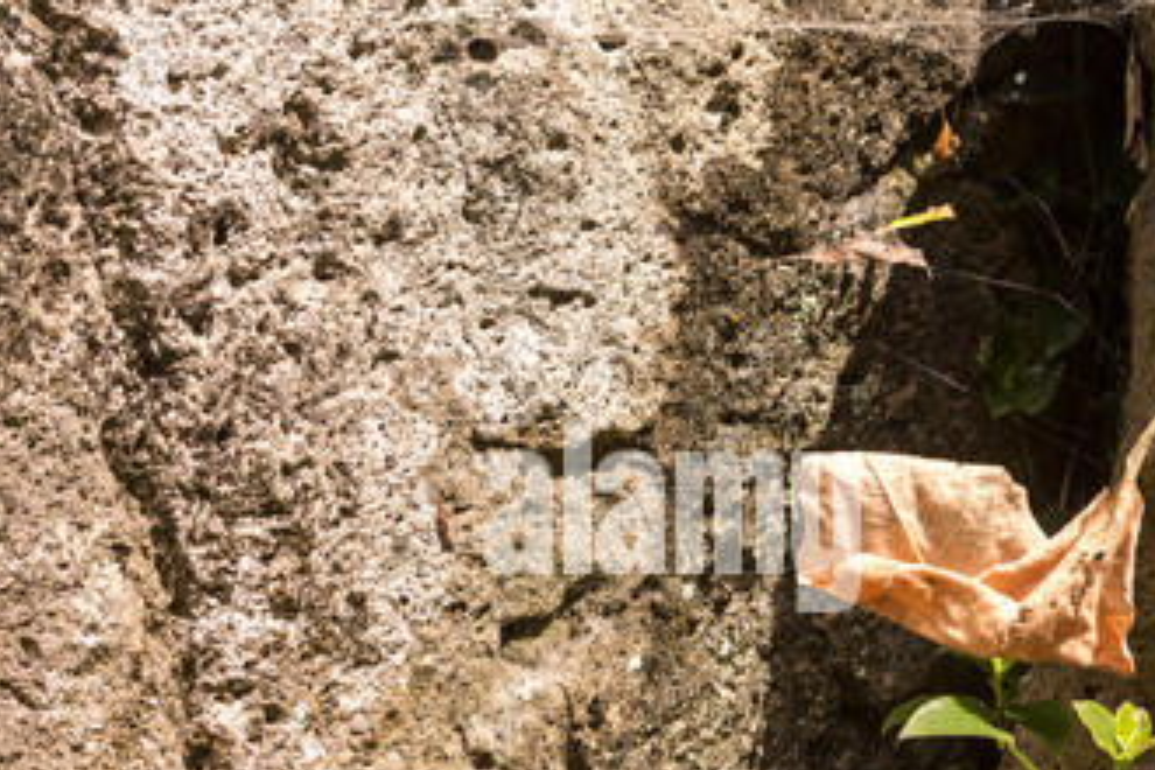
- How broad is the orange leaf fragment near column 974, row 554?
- About 0.061 m across.
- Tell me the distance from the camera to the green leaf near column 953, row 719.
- The depth is 0.849 m.
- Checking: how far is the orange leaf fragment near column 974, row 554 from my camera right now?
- Its depth is about 0.849 m.
